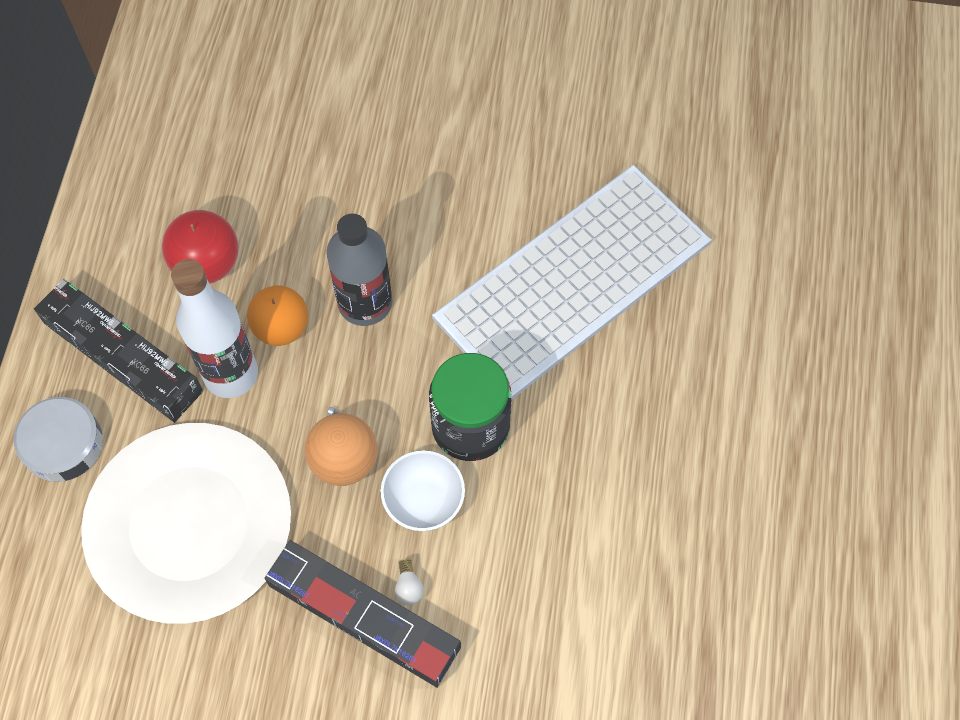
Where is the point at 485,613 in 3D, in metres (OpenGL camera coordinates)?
(0.006, -0.255, -1.312)

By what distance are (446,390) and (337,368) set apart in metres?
0.18

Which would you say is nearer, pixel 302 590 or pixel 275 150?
pixel 302 590

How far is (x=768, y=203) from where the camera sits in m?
1.51

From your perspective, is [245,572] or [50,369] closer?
[245,572]

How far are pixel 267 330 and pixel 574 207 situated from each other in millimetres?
382

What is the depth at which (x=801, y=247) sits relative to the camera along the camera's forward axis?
1483 millimetres

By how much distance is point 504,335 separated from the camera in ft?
4.65

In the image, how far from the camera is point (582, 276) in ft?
4.75

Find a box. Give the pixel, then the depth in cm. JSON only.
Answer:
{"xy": [119, 350], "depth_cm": 138.6}

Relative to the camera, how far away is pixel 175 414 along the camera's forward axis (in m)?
1.38

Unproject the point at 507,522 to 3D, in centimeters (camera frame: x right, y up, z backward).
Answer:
(2.8, -16.8, -135.1)

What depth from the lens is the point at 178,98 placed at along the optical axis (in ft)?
5.13

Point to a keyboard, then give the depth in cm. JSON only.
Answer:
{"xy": [573, 279], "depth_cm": 144.6}

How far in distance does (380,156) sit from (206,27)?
0.29 meters

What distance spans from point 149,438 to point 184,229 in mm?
227

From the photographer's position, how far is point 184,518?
1.35m

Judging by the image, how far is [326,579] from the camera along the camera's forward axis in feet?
4.23

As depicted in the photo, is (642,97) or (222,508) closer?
(222,508)
